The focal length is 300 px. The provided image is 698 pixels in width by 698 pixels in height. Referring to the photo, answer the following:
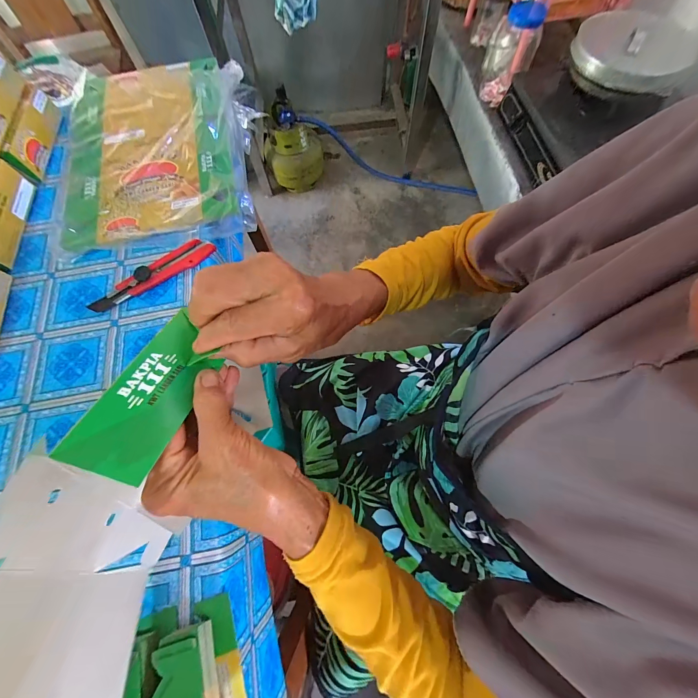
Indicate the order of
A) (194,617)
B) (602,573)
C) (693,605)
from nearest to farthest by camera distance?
(693,605) → (602,573) → (194,617)

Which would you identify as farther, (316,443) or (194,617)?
(316,443)

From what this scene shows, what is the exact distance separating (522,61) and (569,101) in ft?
0.780

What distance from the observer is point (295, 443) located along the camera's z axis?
64.9 centimetres

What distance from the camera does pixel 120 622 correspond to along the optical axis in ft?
0.945

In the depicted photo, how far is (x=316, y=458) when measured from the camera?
0.618 metres

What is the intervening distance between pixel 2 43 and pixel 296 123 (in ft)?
3.502

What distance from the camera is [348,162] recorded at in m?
1.465

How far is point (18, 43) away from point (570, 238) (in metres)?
1.928

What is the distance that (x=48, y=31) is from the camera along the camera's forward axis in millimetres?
1090

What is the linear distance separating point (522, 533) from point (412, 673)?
0.403 ft

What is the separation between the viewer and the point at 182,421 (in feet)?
0.661

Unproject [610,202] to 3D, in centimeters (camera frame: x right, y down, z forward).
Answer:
(14.8, -8.3, 17.3)

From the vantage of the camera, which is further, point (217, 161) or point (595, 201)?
point (217, 161)

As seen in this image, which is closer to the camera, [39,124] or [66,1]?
[39,124]

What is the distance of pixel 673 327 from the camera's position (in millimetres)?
134

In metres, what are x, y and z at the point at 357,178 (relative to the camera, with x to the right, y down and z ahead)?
(0.038, -0.794, 1.422)

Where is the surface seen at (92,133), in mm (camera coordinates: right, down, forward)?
(-419, -352, 497)

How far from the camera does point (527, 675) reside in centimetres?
17.0

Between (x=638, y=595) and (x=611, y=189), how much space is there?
0.206 metres

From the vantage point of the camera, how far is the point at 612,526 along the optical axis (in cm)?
15.6

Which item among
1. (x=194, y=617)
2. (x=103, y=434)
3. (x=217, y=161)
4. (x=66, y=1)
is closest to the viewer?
(x=103, y=434)
